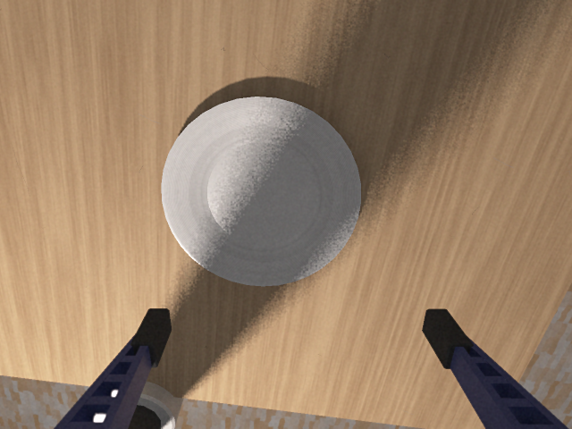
1. How far does the camera sit from point (550, 136)?
11.8 in
2. How far away from the viewer does the plate located at (261, 191) sit?
12.4 in
3. Need depth of point (243, 299) from the camera.
14.3 in
4. Out of point (182, 416) and point (308, 54), which is closer in?
point (308, 54)
5. Estimate how far from the lens point (86, 162) is.
12.1 in
6. Give the depth of point (474, 170) relative to the camera.
12.3 in
7. What's the camera depth reading for point (450, 54)?
10.9 in
